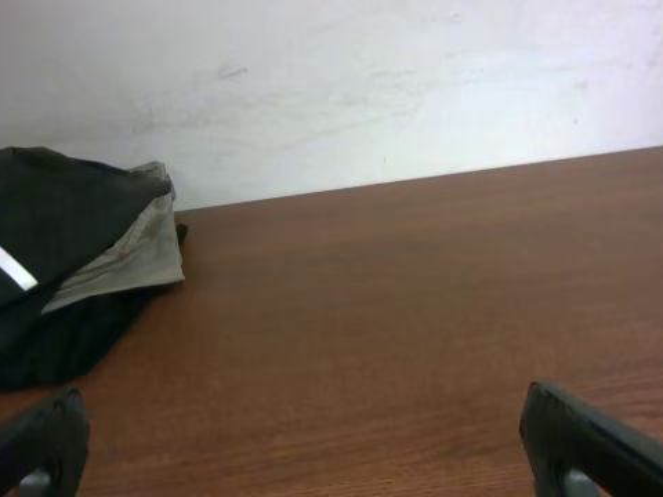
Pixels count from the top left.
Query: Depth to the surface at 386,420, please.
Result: 29.5cm.
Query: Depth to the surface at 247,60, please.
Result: 53.9cm.
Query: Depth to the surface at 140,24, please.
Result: 50.4cm.
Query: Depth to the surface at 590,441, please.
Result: 7.5cm.
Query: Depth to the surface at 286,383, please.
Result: 33.0cm.
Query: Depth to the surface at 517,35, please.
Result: 56.3cm.
